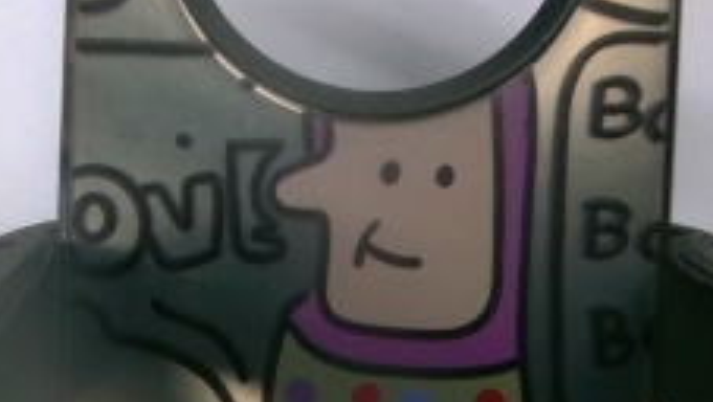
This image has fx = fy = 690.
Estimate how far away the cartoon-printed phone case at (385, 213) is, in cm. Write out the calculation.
Physical size: about 6.7 cm
Opposite edges: (63, 207), (662, 219)
Size in the image = sqrt((662 - 63)^2 + (219 - 207)^2) = 599 px
Distance = focal length * physical size / size in the image = 690 * 6.7 / 599 = 7.7 cm
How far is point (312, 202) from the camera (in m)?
0.07
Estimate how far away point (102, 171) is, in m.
0.07
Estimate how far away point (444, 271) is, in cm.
7.5
